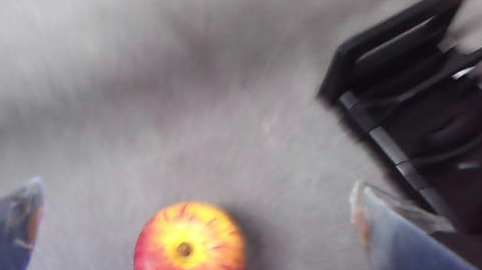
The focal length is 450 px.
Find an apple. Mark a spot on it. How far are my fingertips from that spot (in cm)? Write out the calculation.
Where the fingertips would meet: at (201, 194), depth ≈ 13.4 cm
Apple: at (191, 257), depth ≈ 26.5 cm
Forward = object depth - fingertip depth = 26.5 - 13.4 = 13.1 cm
Right of the fingertips ≈ -0.6 cm
Down from the fingertips ≈ 6.2 cm
Distance = √(forward² + right² + down²) = √(13.1² + (-0.6)² + 6.2²) = 14.5 cm
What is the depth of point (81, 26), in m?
0.429
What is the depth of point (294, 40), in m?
0.410
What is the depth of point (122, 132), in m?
0.376
